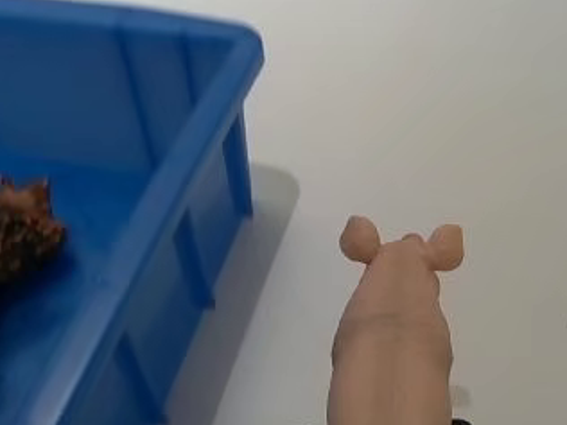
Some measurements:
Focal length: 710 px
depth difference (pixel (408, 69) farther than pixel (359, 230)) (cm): 17.1
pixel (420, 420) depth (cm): 14.6
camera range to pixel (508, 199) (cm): 29.3
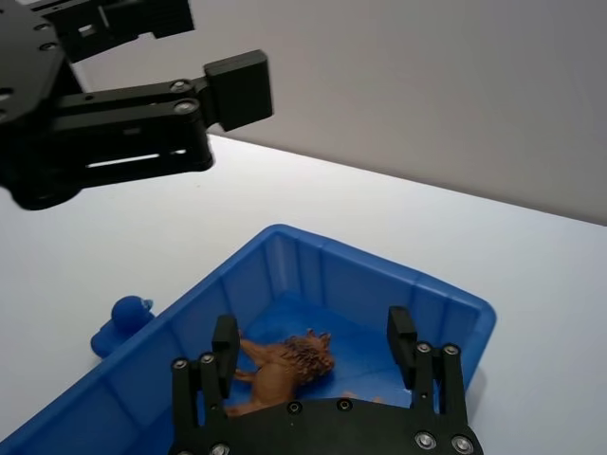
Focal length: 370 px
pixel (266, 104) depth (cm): 13.1
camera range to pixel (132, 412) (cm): 24.5
